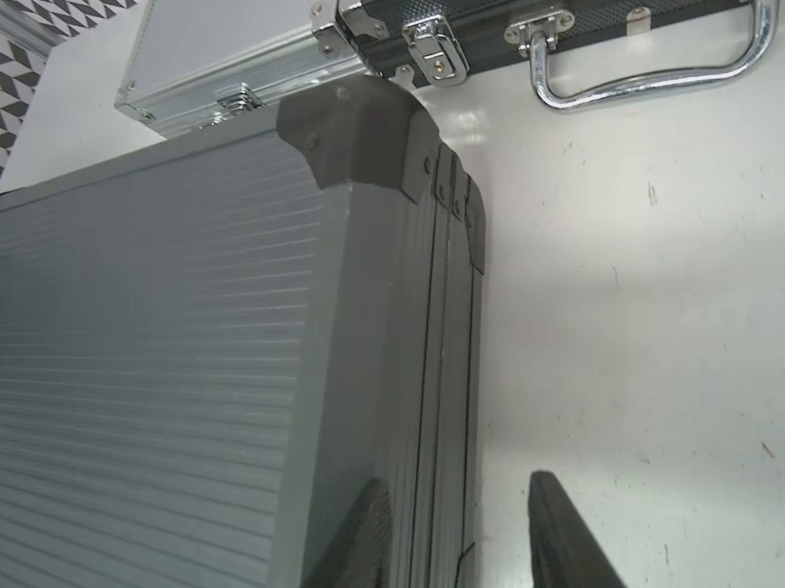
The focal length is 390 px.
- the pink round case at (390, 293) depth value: Can't see any pink round case.
